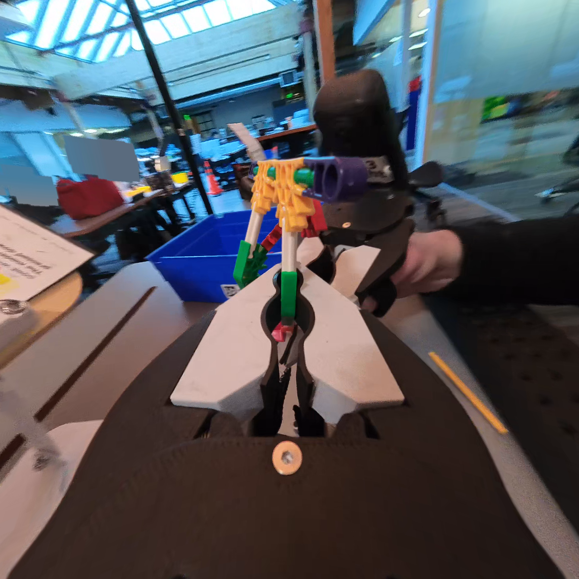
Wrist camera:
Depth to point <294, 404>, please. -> Approx. 254 mm
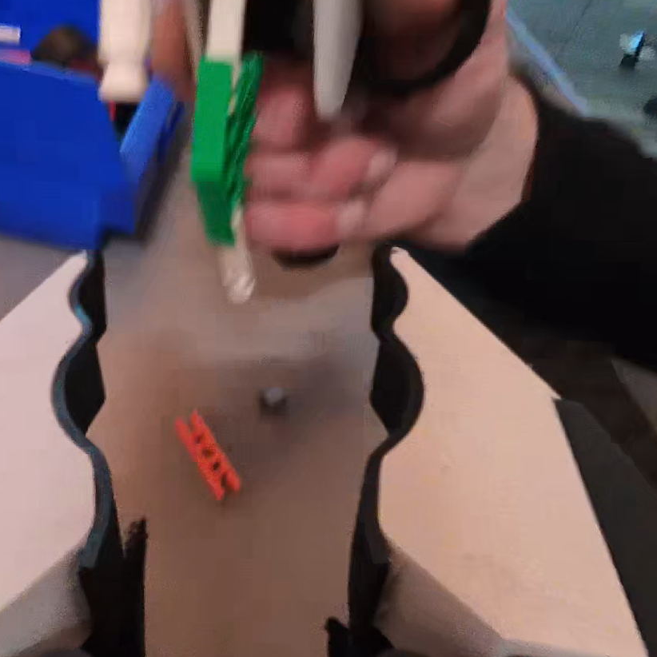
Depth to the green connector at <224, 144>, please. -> Approx. 111 mm
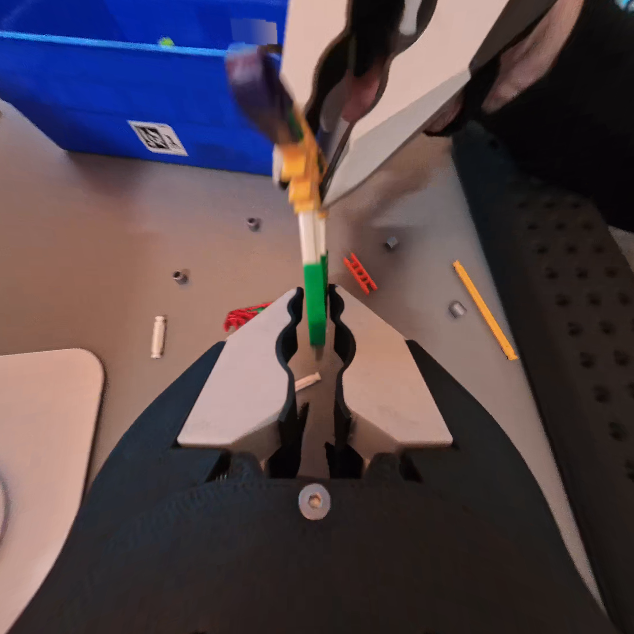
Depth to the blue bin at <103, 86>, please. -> Approx. 205 mm
